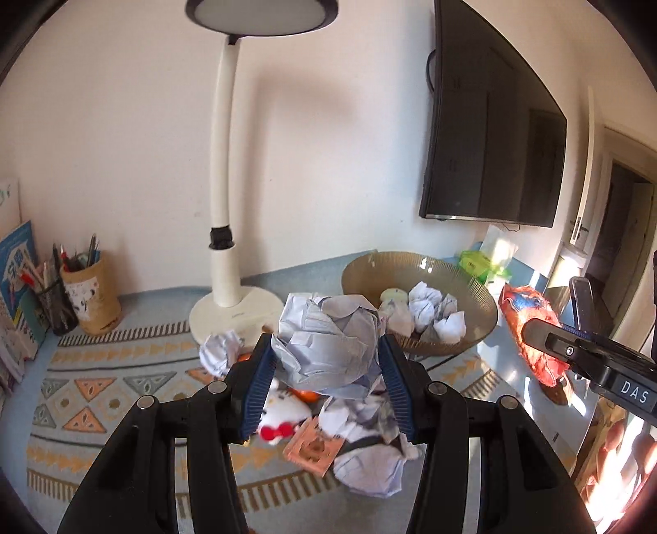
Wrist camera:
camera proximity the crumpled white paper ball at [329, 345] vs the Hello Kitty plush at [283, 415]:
The crumpled white paper ball.
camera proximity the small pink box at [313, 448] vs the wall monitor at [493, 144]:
The small pink box.
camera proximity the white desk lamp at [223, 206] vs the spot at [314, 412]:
The spot at [314, 412].
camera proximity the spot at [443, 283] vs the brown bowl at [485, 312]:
The brown bowl at [485, 312].
